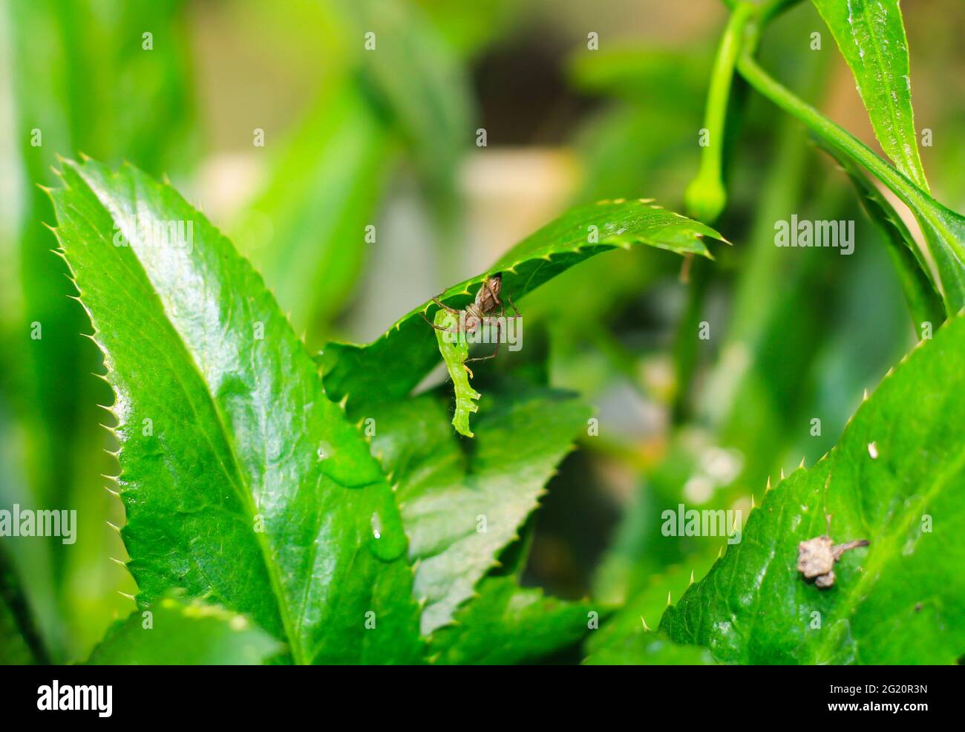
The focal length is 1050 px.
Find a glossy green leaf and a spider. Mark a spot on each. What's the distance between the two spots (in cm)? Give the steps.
Glossy green leaf: pixel (229, 430), depth ≈ 13.1 cm
Spider: pixel (479, 312), depth ≈ 13.8 cm
Offset across the image ≈ 3.5 cm
Depth offset = 13.8 - 13.1 = 0.7 cm
Distance = √(offset across the image² + depth offset²) = √(3.5² + 0.7²) = 3.6 cm
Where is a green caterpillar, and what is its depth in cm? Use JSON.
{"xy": [456, 369], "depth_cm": 12.4}
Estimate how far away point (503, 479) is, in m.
0.146
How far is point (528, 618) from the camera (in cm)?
14.2
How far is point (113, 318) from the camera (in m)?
0.126
